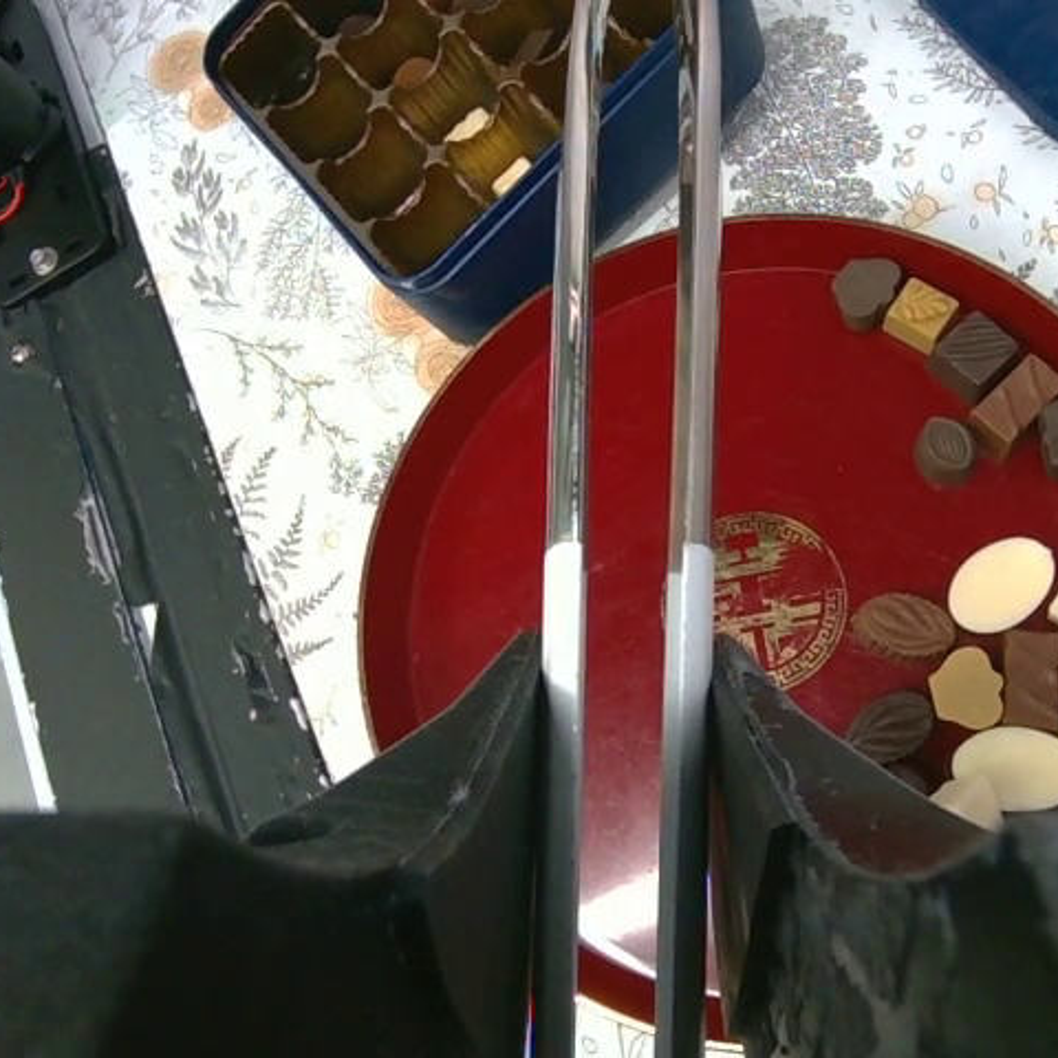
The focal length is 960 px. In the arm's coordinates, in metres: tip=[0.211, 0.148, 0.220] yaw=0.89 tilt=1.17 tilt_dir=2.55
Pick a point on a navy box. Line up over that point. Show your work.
Navy box: pixel (400, 93)
Spot straight below the gripper: (627, 656)
Gap right in the picture: about -0.150 m
Gap up in the picture: about 0.296 m
Picture right, in the arm's axes = (cos(yaw), sin(yaw)) = (cos(0.89), sin(0.89)) = (0.629, 0.777)
Picture up, in the arm's axes = (-sin(yaw), cos(yaw)) = (-0.777, 0.629)
Move = gap right * picture right + gap up * picture up = -0.150 * (0.629, 0.777) + 0.296 * (-0.777, 0.629) = (-0.324, 0.070) m
New position = tip + move = (0.211, 0.148) + (-0.324, 0.070) = (-0.113, 0.218) m
Distance to move = sqrt((-0.324)^2 + 0.070^2) = 0.331 m
Lined up before the move (within 0.02 m)? 0.331 >= 0.02, so no
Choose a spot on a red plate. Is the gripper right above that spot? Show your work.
Red plate: pixel (834, 527)
Spot straight below the gripper: (627, 656)
Gap right in the picture: about 0.031 m
Gap up in the picture: about 0.081 m
Picture right, in the arm's axes = (cos(yaw), sin(yaw)) = (cos(0.89), sin(0.89)) = (0.629, 0.777)
Picture up, in the arm's axes = (-sin(yaw), cos(yaw)) = (-0.777, 0.629)
Move = gap right * picture right + gap up * picture up = 0.031 * (0.629, 0.777) + 0.081 * (-0.777, 0.629) = (-0.043, 0.075) m
New position = tip + move = (0.211, 0.148) + (-0.043, 0.075) = (0.168, 0.223) m
Distance to move = sqrt((-0.043)^2 + 0.075^2) = 0.086 m
Lined up (within 0.02 m)? 0.086 >= 0.02, so no
